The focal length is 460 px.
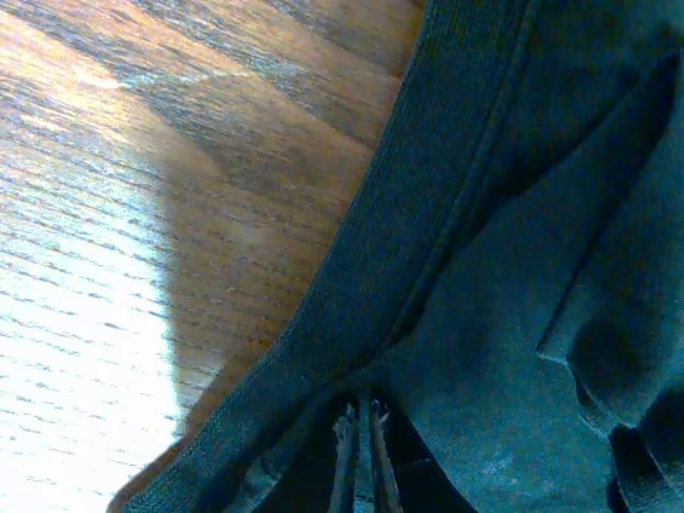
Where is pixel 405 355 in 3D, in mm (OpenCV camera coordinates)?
(14, 21, 97)

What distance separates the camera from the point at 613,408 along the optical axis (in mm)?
104

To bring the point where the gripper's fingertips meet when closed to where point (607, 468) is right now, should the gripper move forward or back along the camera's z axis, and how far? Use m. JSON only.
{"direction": "forward", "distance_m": 0.018}

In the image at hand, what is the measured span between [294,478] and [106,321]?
5.5cm

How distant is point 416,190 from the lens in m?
0.091

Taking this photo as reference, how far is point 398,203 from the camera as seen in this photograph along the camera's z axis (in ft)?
0.300

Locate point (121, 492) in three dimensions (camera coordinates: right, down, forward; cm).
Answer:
(-4.8, 5.2, 10.3)

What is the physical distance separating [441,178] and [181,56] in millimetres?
53

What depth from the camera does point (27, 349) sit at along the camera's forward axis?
0.309ft

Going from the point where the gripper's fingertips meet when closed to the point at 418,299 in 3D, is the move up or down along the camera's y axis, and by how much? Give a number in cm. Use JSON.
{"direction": "up", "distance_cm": 2.5}

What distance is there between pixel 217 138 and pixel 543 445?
0.322 feet

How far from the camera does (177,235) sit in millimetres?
91

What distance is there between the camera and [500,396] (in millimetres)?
99

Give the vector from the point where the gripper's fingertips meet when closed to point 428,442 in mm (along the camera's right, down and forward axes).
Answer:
(16, 8, 7)

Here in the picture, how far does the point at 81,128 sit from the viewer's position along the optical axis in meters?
0.085

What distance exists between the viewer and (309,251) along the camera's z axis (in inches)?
3.72

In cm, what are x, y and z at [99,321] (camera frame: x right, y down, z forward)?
(-4.8, 1.3, 9.4)

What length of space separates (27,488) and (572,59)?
0.143 m

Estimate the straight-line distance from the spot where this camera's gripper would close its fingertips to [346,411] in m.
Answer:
0.003

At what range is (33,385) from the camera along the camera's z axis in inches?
3.77

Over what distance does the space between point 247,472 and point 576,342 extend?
0.258ft

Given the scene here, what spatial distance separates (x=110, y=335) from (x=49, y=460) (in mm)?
32
